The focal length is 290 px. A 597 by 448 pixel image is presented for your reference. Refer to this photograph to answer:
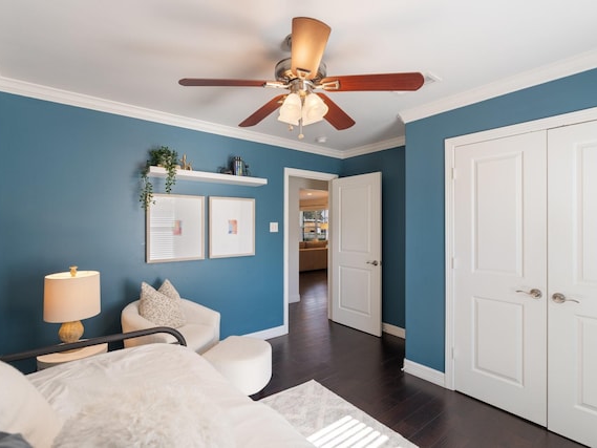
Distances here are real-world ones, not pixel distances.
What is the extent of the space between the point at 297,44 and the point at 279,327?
3308mm

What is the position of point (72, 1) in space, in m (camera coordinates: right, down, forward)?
(-1.13, -1.11, 1.47)

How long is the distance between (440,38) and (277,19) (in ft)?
3.17

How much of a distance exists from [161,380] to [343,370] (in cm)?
203

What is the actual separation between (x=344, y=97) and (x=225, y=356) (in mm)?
2323

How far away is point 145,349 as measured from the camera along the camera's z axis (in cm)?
175

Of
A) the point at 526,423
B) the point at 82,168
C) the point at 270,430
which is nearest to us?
the point at 270,430

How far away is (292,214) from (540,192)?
13.3ft

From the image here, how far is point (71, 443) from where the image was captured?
68 cm

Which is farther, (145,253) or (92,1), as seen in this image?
(145,253)

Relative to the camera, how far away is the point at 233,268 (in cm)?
347

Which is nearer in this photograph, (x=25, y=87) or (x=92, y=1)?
(x=92, y=1)

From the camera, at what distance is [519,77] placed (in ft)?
7.19

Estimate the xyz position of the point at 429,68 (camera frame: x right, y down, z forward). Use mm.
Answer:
(928, -1102, 2090)

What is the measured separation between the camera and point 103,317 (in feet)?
8.74

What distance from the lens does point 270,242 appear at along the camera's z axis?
3793 millimetres

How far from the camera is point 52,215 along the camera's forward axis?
8.08ft

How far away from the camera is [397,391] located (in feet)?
8.46

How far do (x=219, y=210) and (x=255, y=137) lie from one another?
1.00 m

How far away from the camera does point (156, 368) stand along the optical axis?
1.51 m

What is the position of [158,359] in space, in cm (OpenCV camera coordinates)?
(-77, 75, 162)

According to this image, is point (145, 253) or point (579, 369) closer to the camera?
point (579, 369)

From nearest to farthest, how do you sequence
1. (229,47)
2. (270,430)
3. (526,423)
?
1. (270,430)
2. (229,47)
3. (526,423)
